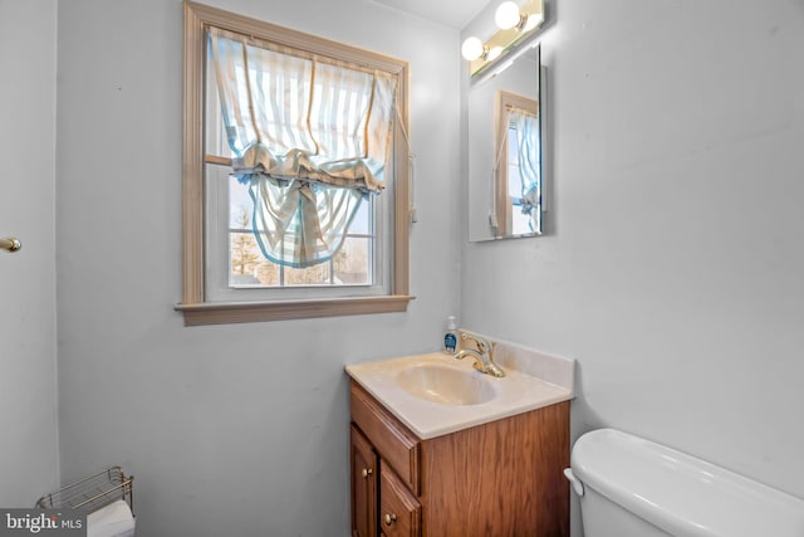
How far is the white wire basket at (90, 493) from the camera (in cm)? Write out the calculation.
Edge pixels: (35, 502), (133, 504)
Actual span: about 32.3 cm
Apparent span = sqrt((133 - 35)^2 + (504 - 502)^2) = 98 px
Focal length: about 340 px
Depth = focal length * actual span / apparent span = 340 * 32.3 / 98 = 112.1 cm
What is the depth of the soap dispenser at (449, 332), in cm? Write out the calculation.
Edge pixels: (450, 315), (450, 353)
Actual span: about 18.5 cm
Apparent span = 353 - 315 = 38 px
Depth = focal length * actual span / apparent span = 340 * 18.5 / 38 = 165.5 cm
